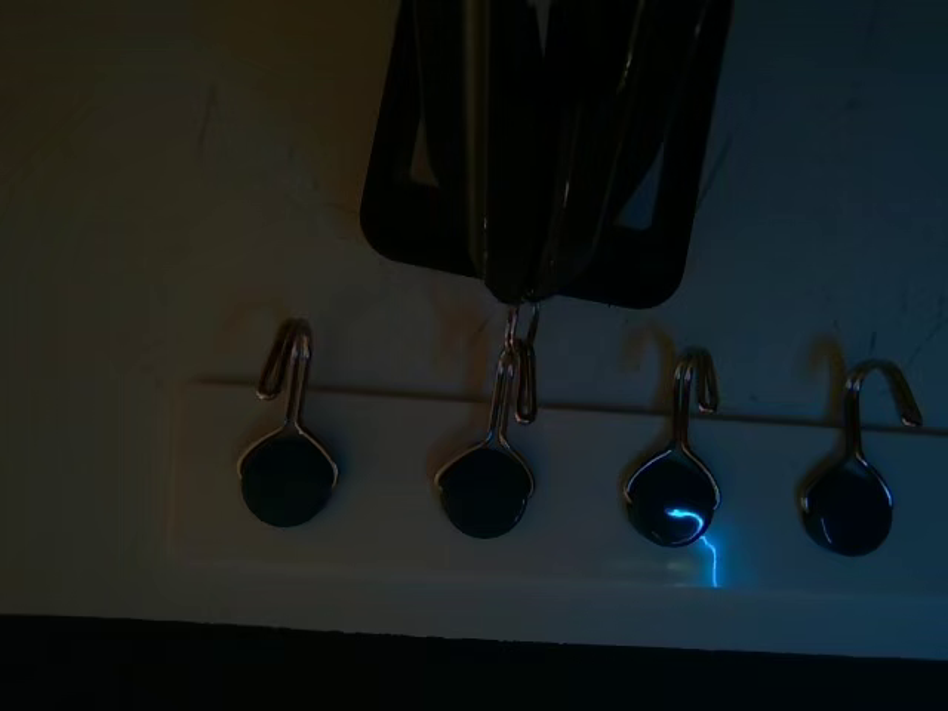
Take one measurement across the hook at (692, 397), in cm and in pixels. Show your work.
Actual size ≈ 1.0 cm
Opposite edges: (673, 397), (719, 397)
Size in pixels = 719 - 673 = 46 px
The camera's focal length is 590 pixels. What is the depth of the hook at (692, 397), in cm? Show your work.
Distance = focal length · actual size / size in pixels = 590 · 1.0 / 46 = 12.8 cm
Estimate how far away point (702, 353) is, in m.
0.132
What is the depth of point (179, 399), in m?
0.125
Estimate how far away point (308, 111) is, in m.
0.125
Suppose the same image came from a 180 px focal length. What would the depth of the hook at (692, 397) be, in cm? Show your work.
Distance = focal length · actual size / size in pixels = 180 · 1.0 / 46 = 3.9 cm
